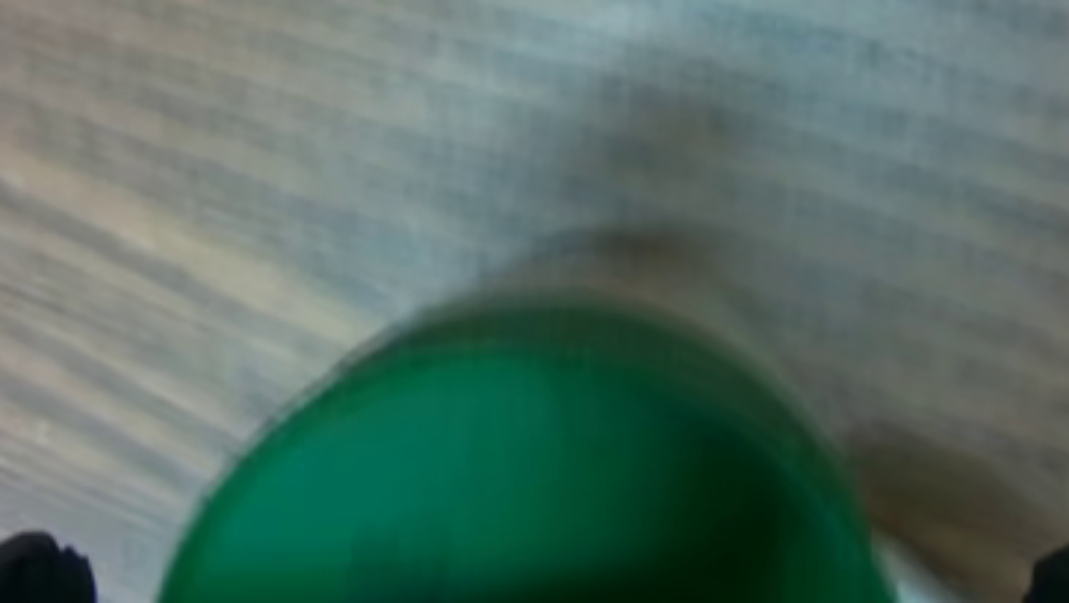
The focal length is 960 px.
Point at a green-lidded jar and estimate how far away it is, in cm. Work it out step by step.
Location: (524, 571)
Edge pixels: (205, 506), (854, 506)
Apparent size = 854 - 205 = 649 px
Actual size ~ 5.4 cm
Depth = focal length * actual size / apparent size = 960 * 5.4 / 649 = 8.0 cm
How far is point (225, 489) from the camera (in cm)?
8.1
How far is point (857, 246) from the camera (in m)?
0.156
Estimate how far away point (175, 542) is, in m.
0.171
